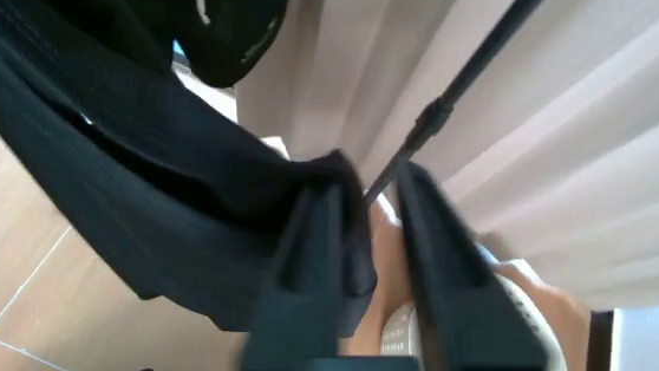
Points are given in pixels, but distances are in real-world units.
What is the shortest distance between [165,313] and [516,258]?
1.114m

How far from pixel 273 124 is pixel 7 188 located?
79.4 cm

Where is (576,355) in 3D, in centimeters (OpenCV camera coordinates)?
(85.1, 58.3, 127.2)

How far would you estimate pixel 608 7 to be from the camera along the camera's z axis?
0.522m

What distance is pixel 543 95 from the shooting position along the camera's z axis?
2.219 ft

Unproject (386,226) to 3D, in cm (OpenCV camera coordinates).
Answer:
(20.1, 14.3, 133.2)

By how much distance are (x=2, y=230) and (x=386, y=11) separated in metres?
1.178

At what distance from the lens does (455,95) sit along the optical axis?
1.409 ft

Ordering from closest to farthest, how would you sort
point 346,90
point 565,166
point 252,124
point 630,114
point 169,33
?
1. point 169,33
2. point 630,114
3. point 565,166
4. point 346,90
5. point 252,124

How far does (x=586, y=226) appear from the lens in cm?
95.7

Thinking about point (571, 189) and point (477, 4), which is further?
point (571, 189)

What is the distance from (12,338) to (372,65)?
1.132 metres

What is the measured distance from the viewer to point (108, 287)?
108.0 centimetres

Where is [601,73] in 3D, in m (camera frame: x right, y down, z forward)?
(0.441, -0.181, 0.601)

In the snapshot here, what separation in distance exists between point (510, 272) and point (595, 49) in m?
0.964

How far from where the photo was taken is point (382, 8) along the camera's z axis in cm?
71.5

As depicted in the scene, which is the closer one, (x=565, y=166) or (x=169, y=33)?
(x=169, y=33)

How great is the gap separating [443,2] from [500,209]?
2.021 ft

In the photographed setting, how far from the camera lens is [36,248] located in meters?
1.082

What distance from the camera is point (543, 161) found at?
832 mm

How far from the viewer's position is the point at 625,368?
1.143m

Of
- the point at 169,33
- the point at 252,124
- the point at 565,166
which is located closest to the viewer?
the point at 169,33
